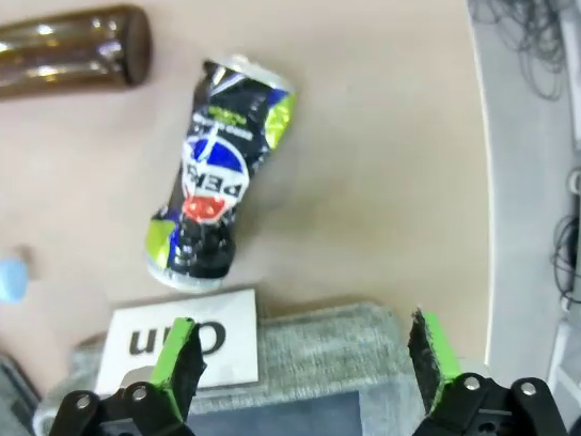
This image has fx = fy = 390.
- The spot at pixel (356,385) or the spot at pixel (333,222): which one is farther away from the camera? Format: JSON
- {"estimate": "spot at pixel (333,222)"}
- Looking from the camera, how much further away is the spot at pixel (505,219) than the spot at pixel (302,98) (centimetres)? Format: JSON
- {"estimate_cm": 94.4}
- 30 cm: is the dark can seen at (215,190) farther than that from the camera? Format: JSON
- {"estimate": false}
- For my depth test, please say which of the spot at pixel (543,237) and the spot at pixel (429,278) is the farther object. Format: JSON
- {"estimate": "spot at pixel (543,237)"}
- Need depth of the spot at pixel (87,234) from the camera. Report lengths in centimetres. Format: JSON
- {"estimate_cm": 26.0}
